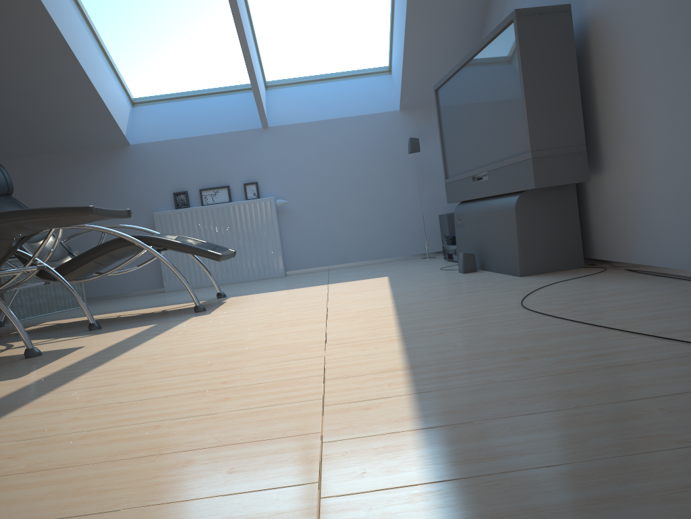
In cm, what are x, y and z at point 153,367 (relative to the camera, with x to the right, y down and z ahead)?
(-71, 40, 222)

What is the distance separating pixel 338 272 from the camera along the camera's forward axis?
567cm

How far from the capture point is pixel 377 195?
239 inches

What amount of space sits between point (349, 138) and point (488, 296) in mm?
3484

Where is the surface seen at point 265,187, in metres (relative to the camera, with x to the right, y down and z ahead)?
(-0.81, -0.72, 6.03)

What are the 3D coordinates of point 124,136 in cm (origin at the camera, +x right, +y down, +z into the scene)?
(-216, -120, 584)

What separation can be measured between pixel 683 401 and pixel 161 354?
6.35ft

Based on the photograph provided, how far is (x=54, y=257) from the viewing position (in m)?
4.26

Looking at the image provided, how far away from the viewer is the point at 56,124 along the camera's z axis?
5563mm

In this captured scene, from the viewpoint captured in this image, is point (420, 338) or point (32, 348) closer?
point (420, 338)

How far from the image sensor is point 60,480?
1.20 meters

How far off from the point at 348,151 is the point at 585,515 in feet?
17.8

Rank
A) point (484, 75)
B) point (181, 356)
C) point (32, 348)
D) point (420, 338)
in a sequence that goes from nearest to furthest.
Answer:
point (420, 338)
point (181, 356)
point (32, 348)
point (484, 75)

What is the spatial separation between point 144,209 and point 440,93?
3168 mm

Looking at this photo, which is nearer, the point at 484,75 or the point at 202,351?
the point at 202,351

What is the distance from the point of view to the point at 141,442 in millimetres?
1373

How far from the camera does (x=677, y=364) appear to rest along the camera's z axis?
143cm

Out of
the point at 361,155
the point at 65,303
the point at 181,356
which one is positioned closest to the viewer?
the point at 181,356

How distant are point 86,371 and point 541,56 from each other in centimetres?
269

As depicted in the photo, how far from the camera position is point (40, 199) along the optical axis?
19.6 feet

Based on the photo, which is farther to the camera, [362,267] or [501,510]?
[362,267]

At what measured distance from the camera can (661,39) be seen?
2.59 meters

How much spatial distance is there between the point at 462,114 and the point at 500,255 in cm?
114
